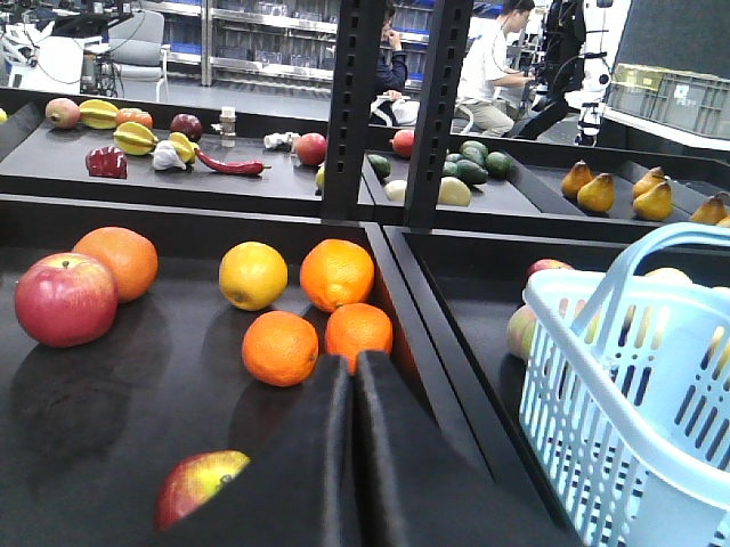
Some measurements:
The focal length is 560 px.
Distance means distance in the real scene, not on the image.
direct distance the spot at pixel [334, 440]–the spot at pixel [276, 366]	46 cm
the spot at pixel [627, 74] range from camera	271 cm
depth of the spot at pixel [572, 152]	165 cm
Euclidean the spot at pixel [508, 242]–the spot at pixel [572, 152]	94 cm
excess range of the spot at pixel [576, 471] relative to the spot at pixel [334, 440]	35 cm
